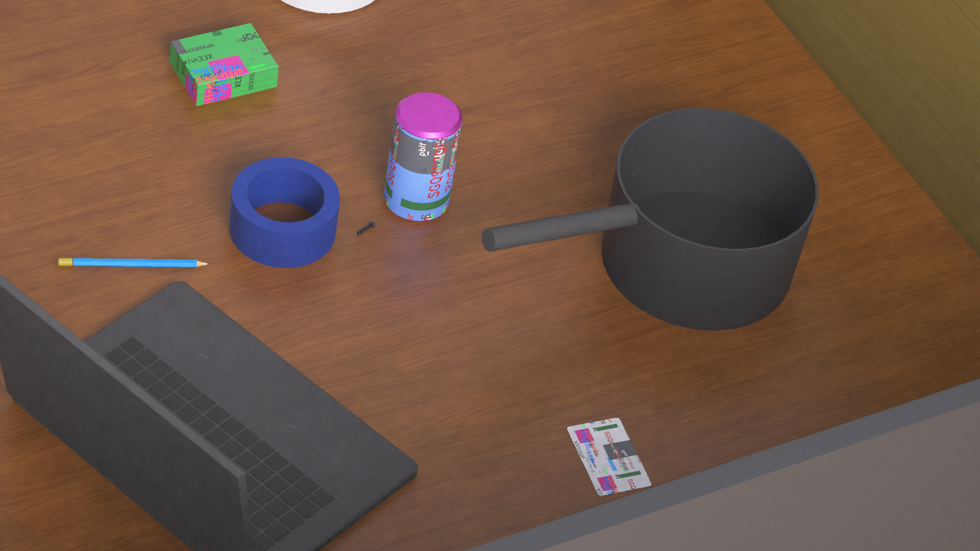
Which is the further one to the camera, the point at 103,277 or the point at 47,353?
the point at 103,277

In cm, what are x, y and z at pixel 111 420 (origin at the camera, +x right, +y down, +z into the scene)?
(-32.5, 12.5, 235.8)

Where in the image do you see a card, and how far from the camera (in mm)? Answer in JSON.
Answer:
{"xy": [609, 457], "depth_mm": 2560}

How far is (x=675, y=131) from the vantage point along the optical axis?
2.756 m

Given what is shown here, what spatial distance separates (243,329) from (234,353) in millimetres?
32

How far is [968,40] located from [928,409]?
2.712 feet

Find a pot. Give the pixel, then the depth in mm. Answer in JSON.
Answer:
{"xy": [700, 202], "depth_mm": 2812}

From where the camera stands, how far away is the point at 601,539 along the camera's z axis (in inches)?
77.60

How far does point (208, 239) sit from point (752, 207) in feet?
1.831

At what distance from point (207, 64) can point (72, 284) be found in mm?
318

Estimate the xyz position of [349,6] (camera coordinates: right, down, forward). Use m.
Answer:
(-0.151, -0.289, 2.945)

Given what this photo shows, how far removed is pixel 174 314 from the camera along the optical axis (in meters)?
2.600

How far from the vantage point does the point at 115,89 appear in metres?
2.824

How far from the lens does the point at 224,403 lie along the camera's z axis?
8.303 feet

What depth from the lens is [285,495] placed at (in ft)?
8.082

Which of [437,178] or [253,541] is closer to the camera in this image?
[253,541]

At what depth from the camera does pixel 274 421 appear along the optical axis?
252.4 cm

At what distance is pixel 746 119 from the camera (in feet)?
9.002
